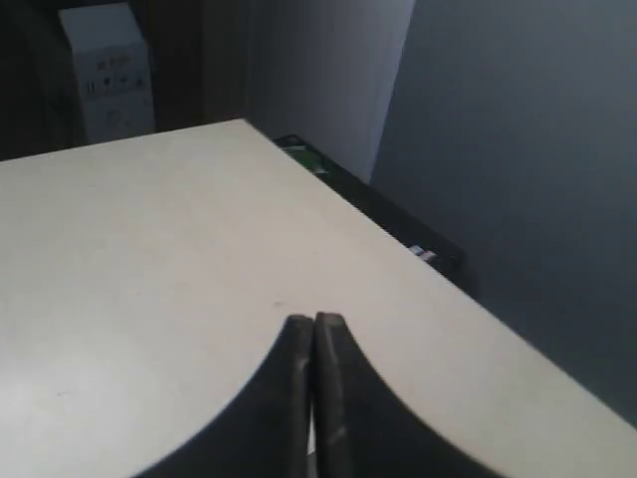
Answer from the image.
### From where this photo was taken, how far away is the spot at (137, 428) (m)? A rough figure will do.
about 0.39 metres

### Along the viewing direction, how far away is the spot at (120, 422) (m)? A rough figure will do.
about 0.39 metres

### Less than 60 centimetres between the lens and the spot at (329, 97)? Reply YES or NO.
NO

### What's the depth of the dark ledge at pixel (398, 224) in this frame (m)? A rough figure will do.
about 1.00 metres

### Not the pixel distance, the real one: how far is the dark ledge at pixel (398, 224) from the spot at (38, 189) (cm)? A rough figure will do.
about 65 centimetres

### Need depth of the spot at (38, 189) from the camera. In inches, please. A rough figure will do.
about 24 inches

